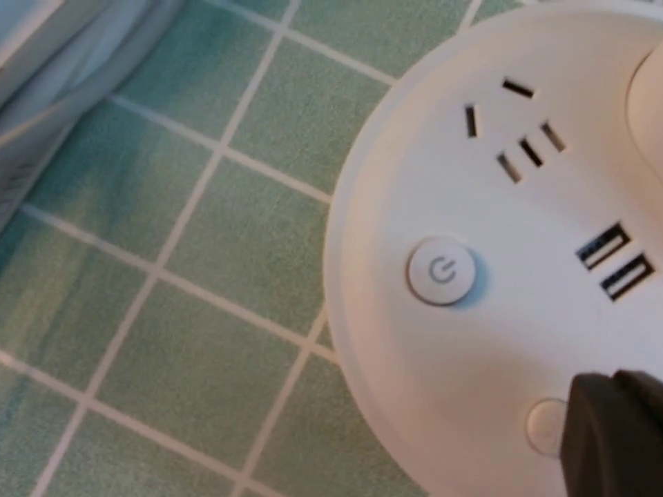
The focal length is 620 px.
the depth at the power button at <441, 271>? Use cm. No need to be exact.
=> Roughly 14 centimetres
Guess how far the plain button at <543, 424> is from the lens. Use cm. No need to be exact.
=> Roughly 13 centimetres
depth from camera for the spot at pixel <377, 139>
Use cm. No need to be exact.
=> Roughly 15 centimetres
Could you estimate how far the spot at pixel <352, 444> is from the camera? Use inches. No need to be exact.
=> Roughly 7 inches
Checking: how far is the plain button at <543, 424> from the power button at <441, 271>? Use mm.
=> Roughly 40 millimetres
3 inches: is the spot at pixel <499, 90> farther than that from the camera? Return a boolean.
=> True
